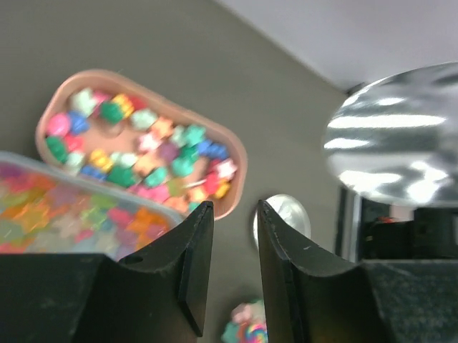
left or right from the jaws to the mirrored scoop seen at [391, 135]: right
left or right from the jaws to the orange tray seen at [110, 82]: left
